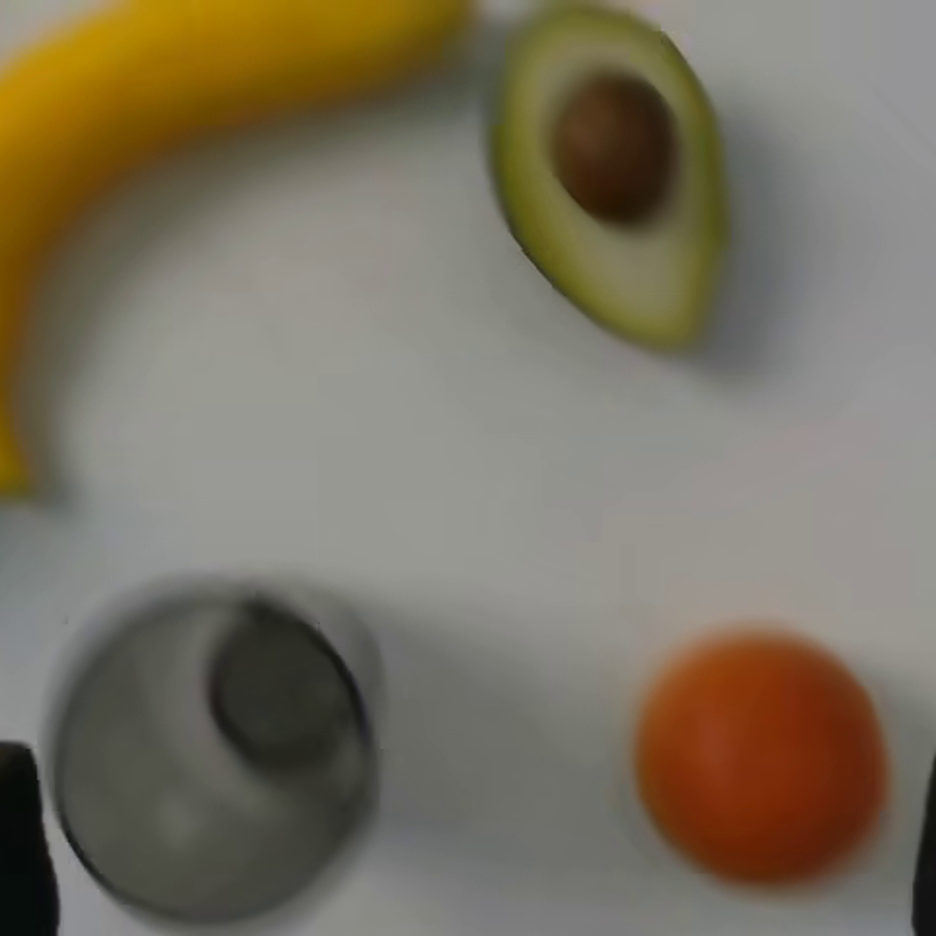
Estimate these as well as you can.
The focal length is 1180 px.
Q: how far is the round orange-red fruit away from the gripper tips
(in centimetres) Digits only.
A: 21.4
Q: quick check: the grey translucent cup left or right of the tool tip
A: left
Q: Along the gripper's forward direction, how far do the fingertips have left to the grey translucent cup, in centimetres? Digits only.
A: 15.1
